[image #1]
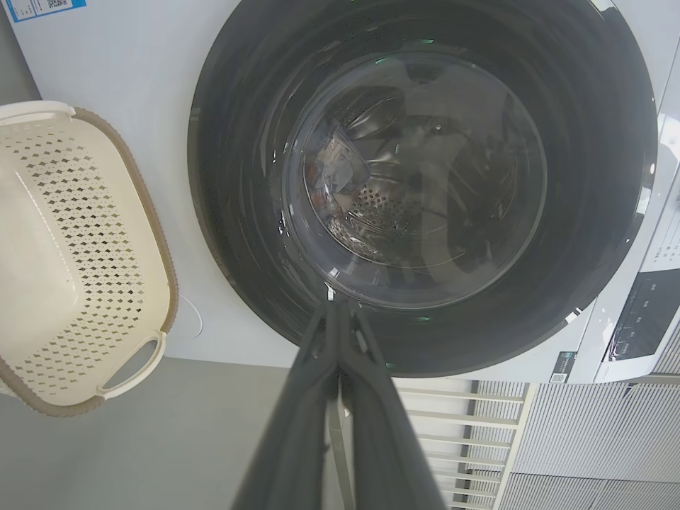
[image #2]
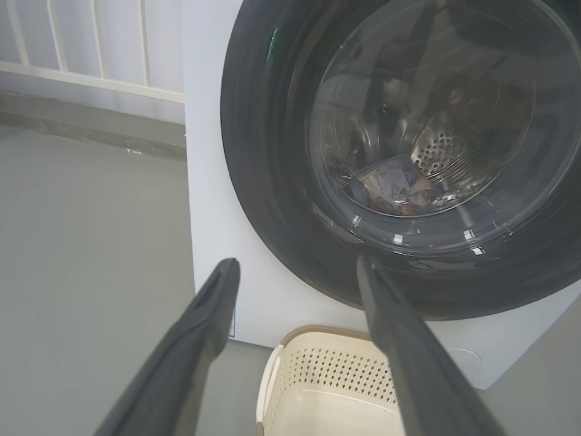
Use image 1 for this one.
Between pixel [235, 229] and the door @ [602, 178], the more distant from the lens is pixel [235, 229].
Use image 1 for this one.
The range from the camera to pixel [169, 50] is 35cm.
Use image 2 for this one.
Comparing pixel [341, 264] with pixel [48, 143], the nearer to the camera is pixel [341, 264].
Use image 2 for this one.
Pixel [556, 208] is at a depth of 30cm.
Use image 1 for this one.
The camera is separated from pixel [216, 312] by 53cm.
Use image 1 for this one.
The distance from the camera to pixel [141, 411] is 60cm.
